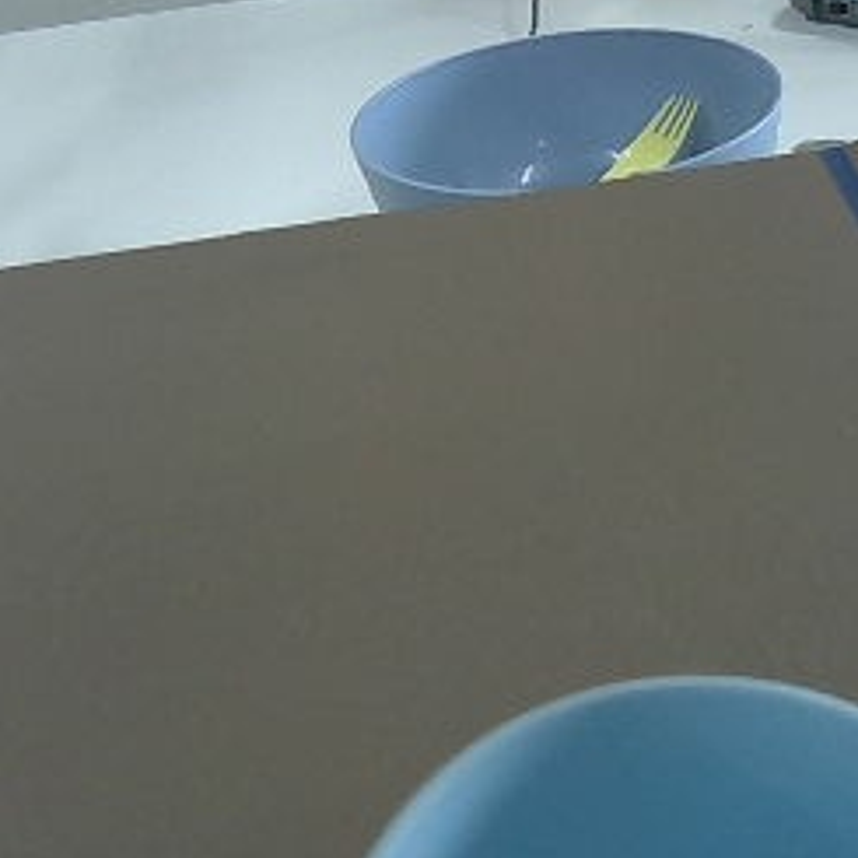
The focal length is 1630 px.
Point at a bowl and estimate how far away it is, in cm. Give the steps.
Pixel: (527, 113)
Edges: (351, 141), (777, 78)
Span in the image = √((777 − 351)² + (141 − 78)²) = 431 px
Real span ≈ 19.6 cm
Distance = focal length × real span / span in the image = 1630 × 19.6 / 431 = 74.1 cm
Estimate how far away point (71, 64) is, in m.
1.170
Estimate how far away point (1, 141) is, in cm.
104.4
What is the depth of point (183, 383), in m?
0.537
